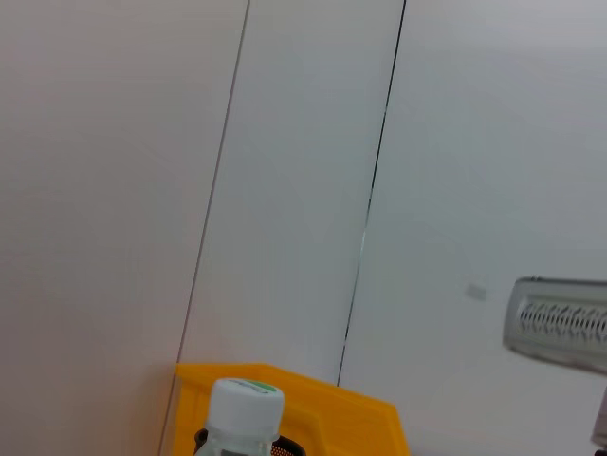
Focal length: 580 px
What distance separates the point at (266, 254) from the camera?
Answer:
About 737 millimetres
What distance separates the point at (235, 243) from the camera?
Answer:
About 679 millimetres
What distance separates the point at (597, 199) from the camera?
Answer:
About 833 millimetres
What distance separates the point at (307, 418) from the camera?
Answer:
About 479 millimetres
